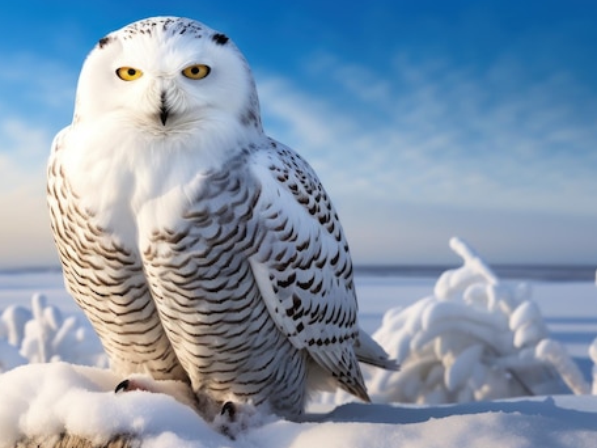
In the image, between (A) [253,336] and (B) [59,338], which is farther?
(B) [59,338]

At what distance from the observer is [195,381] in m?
1.38

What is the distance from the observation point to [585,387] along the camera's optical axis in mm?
2794

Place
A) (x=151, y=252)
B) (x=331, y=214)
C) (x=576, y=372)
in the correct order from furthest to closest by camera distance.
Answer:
(x=576, y=372) > (x=331, y=214) > (x=151, y=252)

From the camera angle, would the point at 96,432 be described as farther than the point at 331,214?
No

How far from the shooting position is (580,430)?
1.24 meters

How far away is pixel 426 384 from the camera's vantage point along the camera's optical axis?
3002 millimetres

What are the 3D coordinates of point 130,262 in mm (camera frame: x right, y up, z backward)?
(-317, -73, -1230)

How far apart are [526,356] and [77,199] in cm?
229

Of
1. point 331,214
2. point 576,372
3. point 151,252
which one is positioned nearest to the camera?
point 151,252

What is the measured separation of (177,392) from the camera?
1425mm

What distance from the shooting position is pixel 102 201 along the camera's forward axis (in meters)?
1.19

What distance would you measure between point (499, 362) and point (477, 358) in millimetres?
115

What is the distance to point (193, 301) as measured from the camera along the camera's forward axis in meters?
1.22

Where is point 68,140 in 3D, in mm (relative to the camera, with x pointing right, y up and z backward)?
(-448, 162, -1272)

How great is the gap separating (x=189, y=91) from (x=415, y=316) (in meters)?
1.88

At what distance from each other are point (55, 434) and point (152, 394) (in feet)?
0.68

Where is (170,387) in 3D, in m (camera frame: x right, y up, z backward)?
(-0.28, -0.36, -1.43)

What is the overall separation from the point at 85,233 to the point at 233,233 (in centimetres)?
28

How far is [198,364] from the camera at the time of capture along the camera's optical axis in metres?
1.32

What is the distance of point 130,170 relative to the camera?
1.18m

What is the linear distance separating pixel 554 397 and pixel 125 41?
4.64 ft

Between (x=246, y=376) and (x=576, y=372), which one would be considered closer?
(x=246, y=376)
